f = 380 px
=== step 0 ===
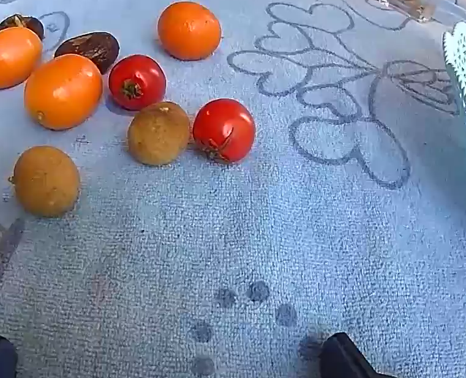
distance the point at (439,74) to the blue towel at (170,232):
0.243 metres
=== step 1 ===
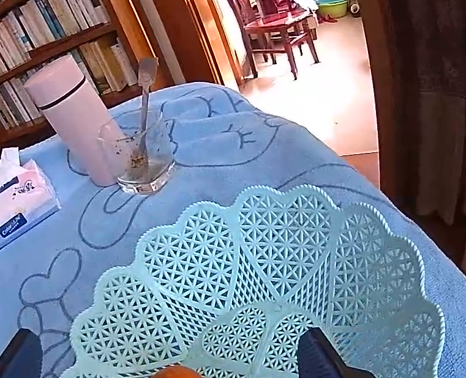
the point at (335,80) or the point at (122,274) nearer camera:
the point at (122,274)
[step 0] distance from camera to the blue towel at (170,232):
0.135 metres
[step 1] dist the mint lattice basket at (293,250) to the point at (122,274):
0.119 metres
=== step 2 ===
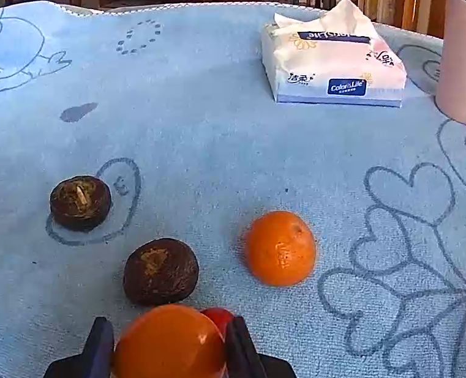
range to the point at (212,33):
0.423 metres
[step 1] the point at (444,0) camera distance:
0.743 metres
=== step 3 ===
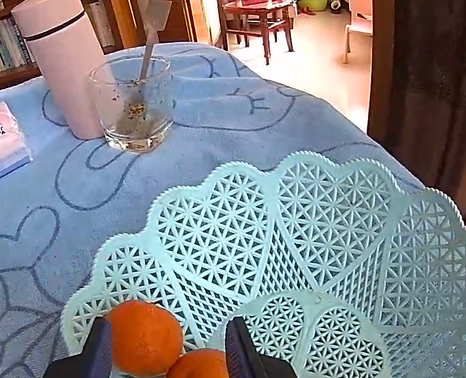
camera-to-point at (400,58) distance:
0.900 metres
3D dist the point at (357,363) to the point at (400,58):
0.935 metres
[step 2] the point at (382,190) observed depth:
0.248 metres
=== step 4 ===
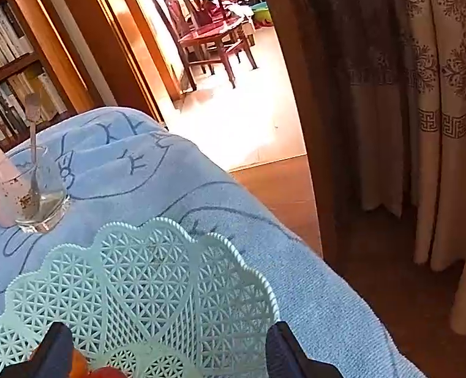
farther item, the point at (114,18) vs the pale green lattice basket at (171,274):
the point at (114,18)
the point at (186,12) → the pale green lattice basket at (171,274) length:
2.953 metres
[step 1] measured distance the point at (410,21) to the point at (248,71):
2.098 metres
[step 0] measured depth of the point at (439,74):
0.252 metres
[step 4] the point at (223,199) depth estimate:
0.280 metres
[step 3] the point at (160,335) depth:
0.156 metres
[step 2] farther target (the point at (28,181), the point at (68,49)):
the point at (68,49)
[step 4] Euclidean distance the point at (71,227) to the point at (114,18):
1.164 metres
